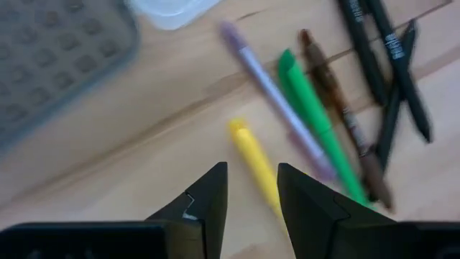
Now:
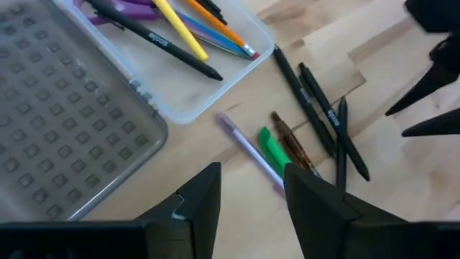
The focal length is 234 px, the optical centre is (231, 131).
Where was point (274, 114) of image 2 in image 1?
[305, 33]
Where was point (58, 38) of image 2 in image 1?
out of view
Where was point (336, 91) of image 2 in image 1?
[404, 8]
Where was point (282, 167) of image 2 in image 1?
[305, 110]
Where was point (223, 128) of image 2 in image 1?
[227, 44]
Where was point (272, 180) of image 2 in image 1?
[289, 126]
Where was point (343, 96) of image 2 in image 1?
[414, 20]
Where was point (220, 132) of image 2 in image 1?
[223, 49]
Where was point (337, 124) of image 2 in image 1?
[398, 55]
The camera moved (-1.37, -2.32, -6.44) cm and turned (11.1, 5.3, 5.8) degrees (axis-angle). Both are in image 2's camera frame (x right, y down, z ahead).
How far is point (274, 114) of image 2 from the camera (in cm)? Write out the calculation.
Same point in image 1: (305, 33)
Lens distortion: small
Without the rotation = (305, 33) rotated by (-11.1, -5.3, -5.8) degrees = (271, 79)
Disparity in y = 79 - 114 = -35 px
Pixels from centre = 79 - 131 = -52 px
Depth = (focal length * move down - pixels from centre * move ahead) / disparity = (234 * (-2.32) - (-52) * (-6.44)) / (-35) = (-542.88 - 334.88) / (-35) = -877.76 / (-35) = 25.1 cm
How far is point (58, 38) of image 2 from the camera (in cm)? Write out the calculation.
Same point in image 1: out of view, so can't triangulate
Depth by eye ≈ 21.5 cm
